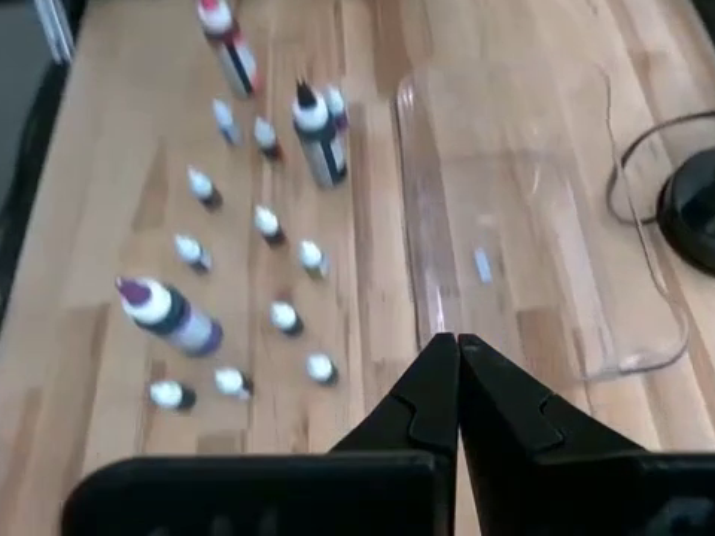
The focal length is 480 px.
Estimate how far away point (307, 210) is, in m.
0.46
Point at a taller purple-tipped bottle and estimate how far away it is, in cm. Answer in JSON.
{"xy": [157, 305], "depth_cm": 32.3}
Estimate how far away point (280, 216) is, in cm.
45.4
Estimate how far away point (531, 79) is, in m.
0.51
